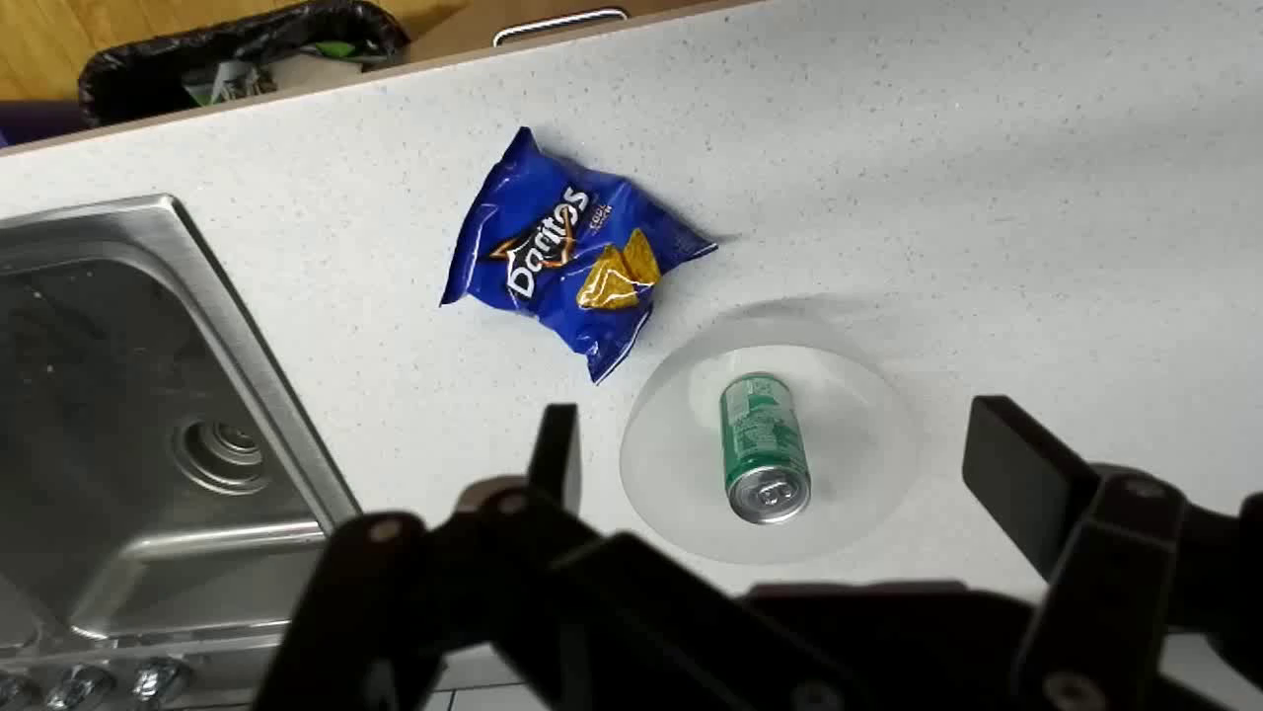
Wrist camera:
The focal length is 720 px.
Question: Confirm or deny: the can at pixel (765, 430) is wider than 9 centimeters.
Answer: No

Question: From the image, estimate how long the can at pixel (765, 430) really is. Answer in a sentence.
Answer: The overall length of the can at pixel (765, 430) works out to 11.2 centimeters.

